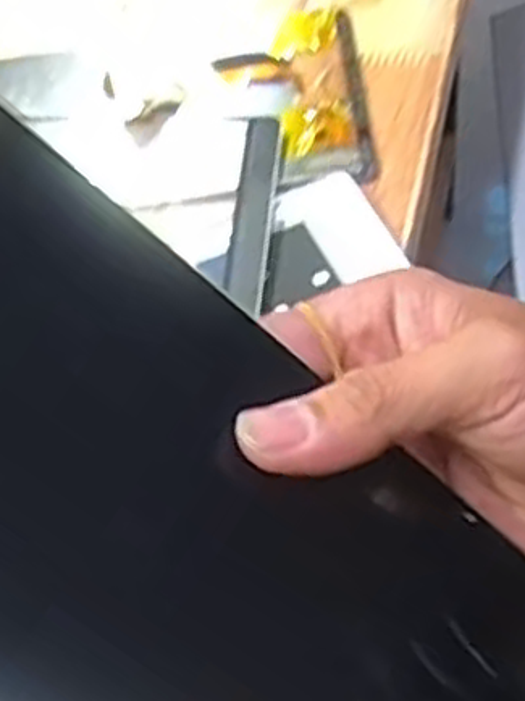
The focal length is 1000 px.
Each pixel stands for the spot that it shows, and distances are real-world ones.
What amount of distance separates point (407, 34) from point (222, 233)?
5.78 inches

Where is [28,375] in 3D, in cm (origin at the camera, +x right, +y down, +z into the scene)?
(-5.2, 0.6, 22.8)

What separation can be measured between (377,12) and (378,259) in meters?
0.160

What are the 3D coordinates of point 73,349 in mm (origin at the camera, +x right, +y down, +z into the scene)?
(-43, 1, 235)

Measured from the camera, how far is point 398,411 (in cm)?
23.2

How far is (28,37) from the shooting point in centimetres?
53.8

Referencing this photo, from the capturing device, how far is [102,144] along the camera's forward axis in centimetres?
48.3

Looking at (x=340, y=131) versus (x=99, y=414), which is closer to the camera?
(x=99, y=414)

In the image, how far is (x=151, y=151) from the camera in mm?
477

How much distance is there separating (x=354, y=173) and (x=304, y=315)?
186 mm

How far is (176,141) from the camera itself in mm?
473

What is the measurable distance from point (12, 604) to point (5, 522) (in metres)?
0.018

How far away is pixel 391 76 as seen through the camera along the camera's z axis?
0.478 metres

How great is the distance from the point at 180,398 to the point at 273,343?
1.16 inches

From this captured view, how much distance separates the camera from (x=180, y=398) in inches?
9.53

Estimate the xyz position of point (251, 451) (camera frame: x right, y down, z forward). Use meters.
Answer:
(-0.003, 0.024, 0.231)

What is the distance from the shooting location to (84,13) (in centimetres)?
54.8

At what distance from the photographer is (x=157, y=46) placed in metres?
0.537

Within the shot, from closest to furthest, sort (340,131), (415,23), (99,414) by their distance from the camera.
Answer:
(99,414) → (340,131) → (415,23)

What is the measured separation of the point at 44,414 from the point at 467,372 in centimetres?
9.7

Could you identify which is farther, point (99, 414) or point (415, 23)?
point (415, 23)

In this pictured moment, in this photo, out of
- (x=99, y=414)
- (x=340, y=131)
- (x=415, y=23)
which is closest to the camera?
(x=99, y=414)
